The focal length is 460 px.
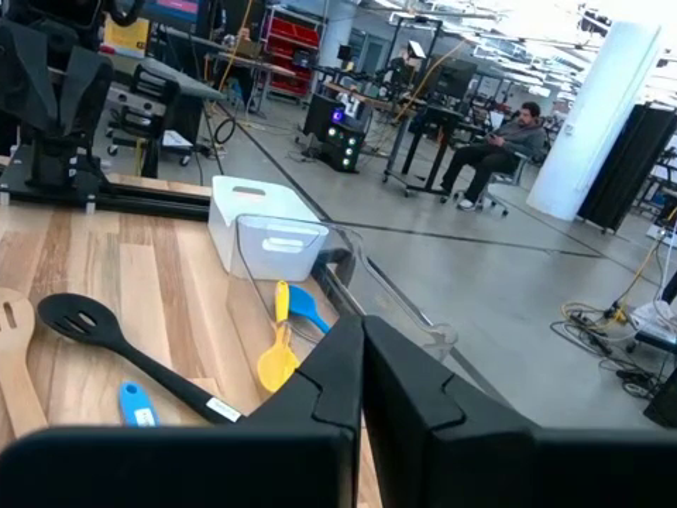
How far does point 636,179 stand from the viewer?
5607 millimetres

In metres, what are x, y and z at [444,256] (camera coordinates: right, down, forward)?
(0.855, 0.017, 3.756)

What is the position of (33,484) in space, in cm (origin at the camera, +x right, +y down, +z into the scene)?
(-2.4, 1.8, 3.4)

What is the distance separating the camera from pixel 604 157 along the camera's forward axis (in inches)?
224.66

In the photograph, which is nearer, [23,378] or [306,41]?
[23,378]

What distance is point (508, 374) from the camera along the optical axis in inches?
93.70

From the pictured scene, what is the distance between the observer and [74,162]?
656 mm

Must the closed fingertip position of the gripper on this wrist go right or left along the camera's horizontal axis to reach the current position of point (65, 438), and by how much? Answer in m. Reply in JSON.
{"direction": "left", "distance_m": 0.027}

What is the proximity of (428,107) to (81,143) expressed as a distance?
4.622 meters

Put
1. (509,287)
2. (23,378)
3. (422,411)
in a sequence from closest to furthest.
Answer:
(422,411)
(23,378)
(509,287)

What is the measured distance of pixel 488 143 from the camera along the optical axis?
494.9cm

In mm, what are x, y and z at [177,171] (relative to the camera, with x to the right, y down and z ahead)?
(-1219, -622, 3407)

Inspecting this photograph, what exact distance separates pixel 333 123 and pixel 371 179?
2.517 feet

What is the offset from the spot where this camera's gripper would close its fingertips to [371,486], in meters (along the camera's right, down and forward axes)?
(0.021, 0.172, 0.267)

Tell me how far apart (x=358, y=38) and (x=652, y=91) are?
3584 millimetres

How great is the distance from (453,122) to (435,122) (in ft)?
0.621

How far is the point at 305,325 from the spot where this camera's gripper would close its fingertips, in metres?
0.454

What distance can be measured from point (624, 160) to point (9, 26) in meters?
6.604

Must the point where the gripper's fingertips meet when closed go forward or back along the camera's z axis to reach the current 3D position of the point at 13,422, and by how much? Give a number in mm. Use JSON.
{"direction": "forward", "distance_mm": 208}

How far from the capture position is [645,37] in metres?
5.122

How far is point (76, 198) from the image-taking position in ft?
2.118

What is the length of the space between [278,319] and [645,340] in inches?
130.87

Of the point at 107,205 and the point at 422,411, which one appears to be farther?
the point at 107,205

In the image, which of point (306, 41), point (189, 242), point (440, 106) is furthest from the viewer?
point (306, 41)

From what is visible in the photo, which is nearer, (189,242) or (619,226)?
(189,242)

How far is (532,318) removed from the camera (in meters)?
3.140

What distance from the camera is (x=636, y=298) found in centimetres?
394.1
